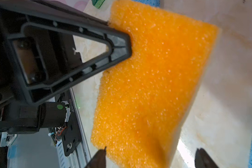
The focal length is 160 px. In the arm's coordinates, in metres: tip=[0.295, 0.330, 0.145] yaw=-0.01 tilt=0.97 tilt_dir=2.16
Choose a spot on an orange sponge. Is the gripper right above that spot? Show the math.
Orange sponge: at (154, 78)
Going straight down, the gripper lands at: (159, 154)
Gap right in the picture ≈ 0.009 m (measured parallel to the ground, though from here the point appears left of the landing spot)
Gap up in the picture ≈ 0.044 m
Picture right, in the arm's axes = (cos(yaw), sin(yaw)) = (cos(-0.01), sin(-0.01)) = (1.000, -0.010)
Picture up, in the arm's axes = (-sin(yaw), cos(yaw)) = (0.010, 1.000)
Move = gap right × picture right + gap up × picture up = 0.009 × (1.000, -0.010) + 0.044 × (0.010, 1.000) = (0.009, 0.044) m
Goal = tip + move = (0.295, 0.330) + (0.009, 0.044) = (0.304, 0.374) m
Distance to move = √(0.009² + 0.044²) = 0.045 m
Lined up (within 0.02 m)? 0.045 ≥ 0.02, so no
